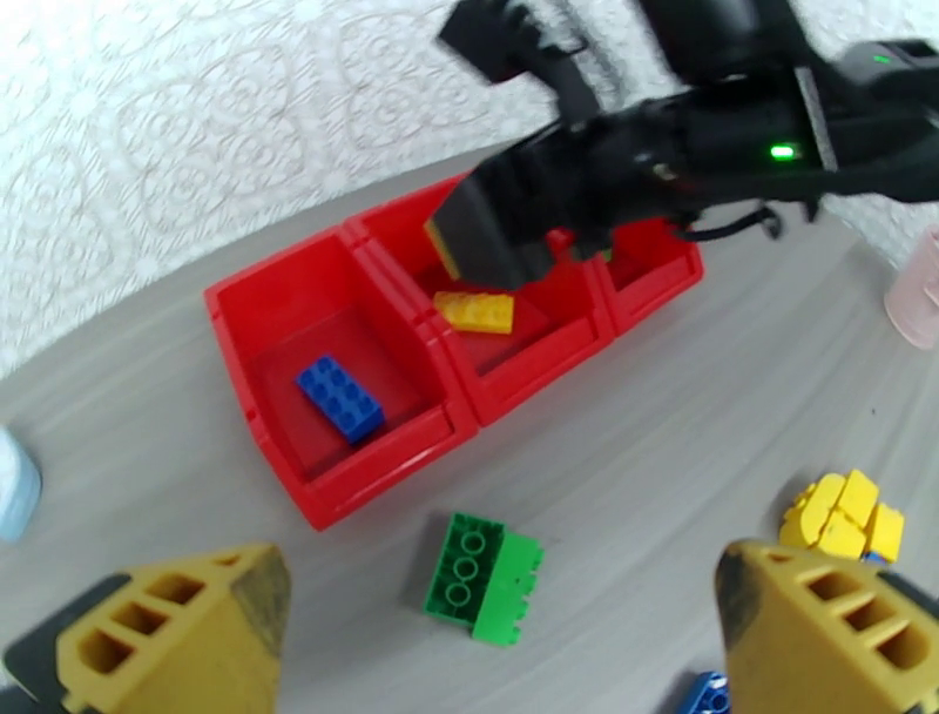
Between saying the red tray at [308, 303] is on the photo's right and saying it is on the photo's left, which is the mistake, the first or the second?
the first
To approach the small blue brick at [340, 397] from its side facing away from the gripper, should you come in from the left or right, in the camera's view?
left
